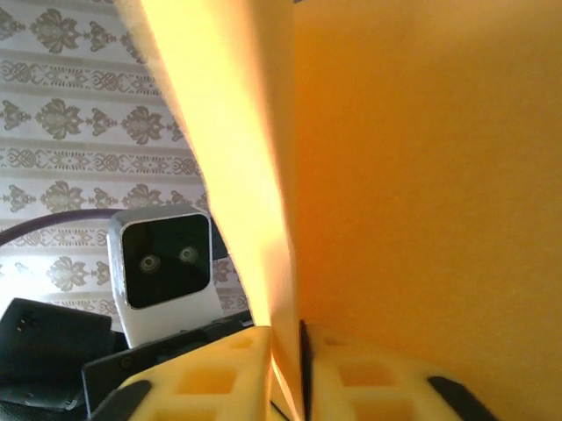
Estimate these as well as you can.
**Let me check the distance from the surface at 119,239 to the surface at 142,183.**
525 millimeters

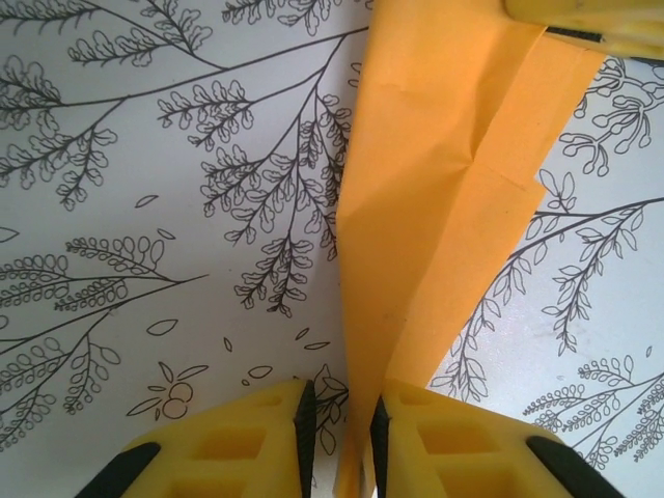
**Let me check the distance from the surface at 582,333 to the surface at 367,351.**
59 millimeters

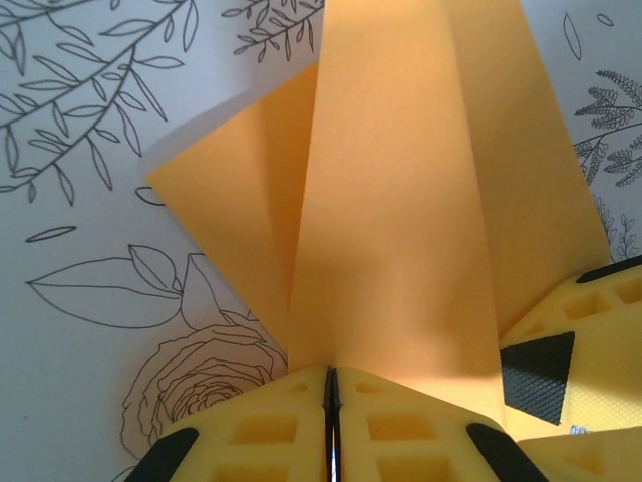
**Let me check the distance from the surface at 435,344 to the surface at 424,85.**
61 millimeters

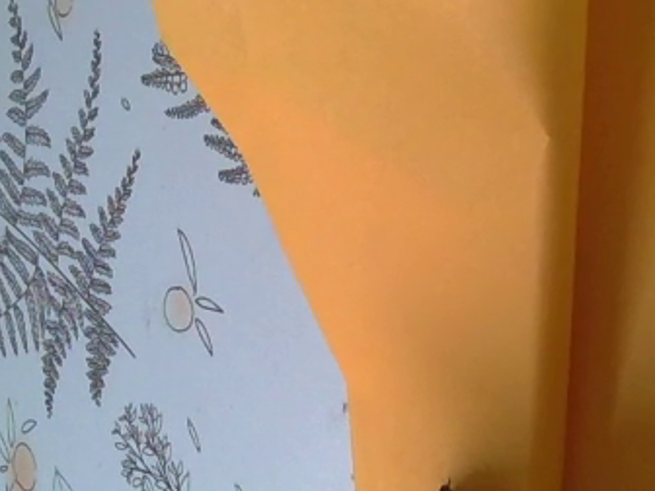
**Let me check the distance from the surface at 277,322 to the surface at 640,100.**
65 millimeters

